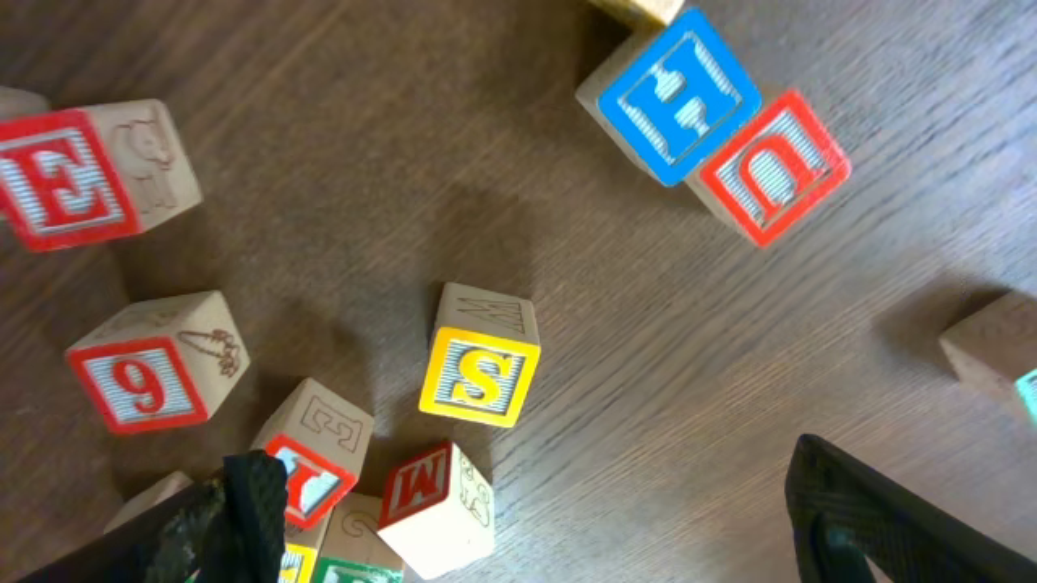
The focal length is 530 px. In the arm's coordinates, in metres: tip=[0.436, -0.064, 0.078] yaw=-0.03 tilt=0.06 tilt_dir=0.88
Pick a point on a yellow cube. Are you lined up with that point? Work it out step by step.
Yellow cube: pixel (483, 358)
Going straight down, the gripper lands at: (508, 316)
Offset right in the image ~ -0.008 m
Offset up in the image ~ -0.009 m
Image right, in the arm's axes = (cos(yaw), sin(yaw)) = (cos(-0.03), sin(-0.03)) = (1.000, -0.030)
Image up, in the arm's axes = (-sin(yaw), cos(yaw)) = (0.030, 1.000)
Move = offset right * image right + offset up * image up = -0.008 * (1.000, -0.030) + (-0.009) * (0.030, 1.000) = (-0.008, -0.009) m
Goal = tip + move = (0.436, -0.064) + (-0.008, -0.009) = (0.428, -0.073) m
Length of the move = sqrt((-0.008)**2 + (-0.009)**2) = 0.012 m
Lined up (within 0.02 m)? 0.012 < 0.02, so yes
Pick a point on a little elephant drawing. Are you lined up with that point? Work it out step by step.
Little elephant drawing: pixel (141, 151)
Going straight down, the gripper lands at: (508, 316)
Offset right in the image ~ -0.096 m
Offset up in the image ~ 0.048 m
Image right, in the arm's axes = (cos(yaw), sin(yaw)) = (cos(-0.03), sin(-0.03)) = (1.000, -0.030)
Image up, in the arm's axes = (-sin(yaw), cos(yaw)) = (0.030, 1.000)
Move = offset right * image right + offset up * image up = -0.096 * (1.000, -0.030) + 0.048 * (0.030, 1.000) = (-0.095, 0.051) m
Goal = tip + move = (0.436, -0.064) + (-0.095, 0.051) = (0.341, -0.013) m
Length of the move = sqrt((-0.095)**2 + 0.051**2) = 0.108 m
Lined up (within 0.02 m)? 0.108 >= 0.02, so no
